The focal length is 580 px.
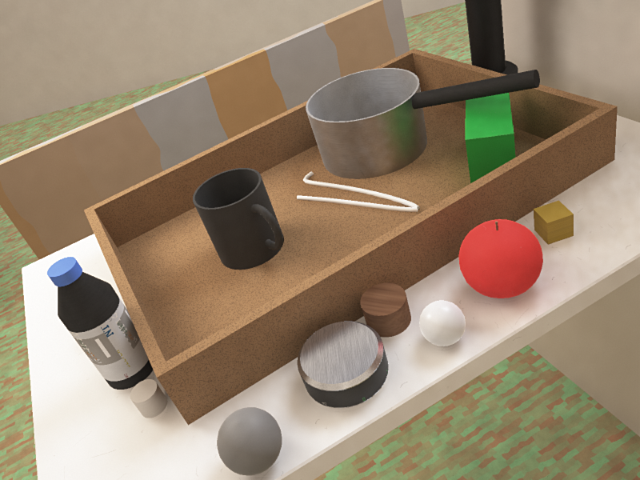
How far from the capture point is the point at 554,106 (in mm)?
759

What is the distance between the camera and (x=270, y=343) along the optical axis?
58.3cm

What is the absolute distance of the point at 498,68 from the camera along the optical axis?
36.24 inches

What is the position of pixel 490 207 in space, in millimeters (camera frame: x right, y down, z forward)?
(194, -37, 658)

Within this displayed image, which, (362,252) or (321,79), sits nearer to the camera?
(362,252)

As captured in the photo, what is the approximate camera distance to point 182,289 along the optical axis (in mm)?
751

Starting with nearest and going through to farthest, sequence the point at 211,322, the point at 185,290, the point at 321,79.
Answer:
the point at 211,322 < the point at 185,290 < the point at 321,79

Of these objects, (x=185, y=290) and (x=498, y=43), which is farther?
(x=498, y=43)

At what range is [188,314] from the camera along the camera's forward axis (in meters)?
0.707

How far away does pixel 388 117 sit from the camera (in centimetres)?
78.9

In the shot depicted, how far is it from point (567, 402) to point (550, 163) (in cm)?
84.5

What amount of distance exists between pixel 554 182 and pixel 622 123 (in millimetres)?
187

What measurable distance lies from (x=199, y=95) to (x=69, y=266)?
1.980ft

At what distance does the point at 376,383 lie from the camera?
538 mm

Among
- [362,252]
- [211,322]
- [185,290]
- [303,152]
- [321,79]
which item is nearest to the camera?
[362,252]

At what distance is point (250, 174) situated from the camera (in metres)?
0.753

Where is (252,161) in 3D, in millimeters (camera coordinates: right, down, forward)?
(-108, -126, 924)

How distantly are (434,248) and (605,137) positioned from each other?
26.6cm

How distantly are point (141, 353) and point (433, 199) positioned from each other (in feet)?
1.338

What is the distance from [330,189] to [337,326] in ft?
1.021

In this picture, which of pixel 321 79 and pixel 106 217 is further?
pixel 321 79

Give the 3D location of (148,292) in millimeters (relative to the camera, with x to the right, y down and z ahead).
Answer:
(-226, 69, 765)

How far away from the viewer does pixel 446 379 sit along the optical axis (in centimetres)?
54.7
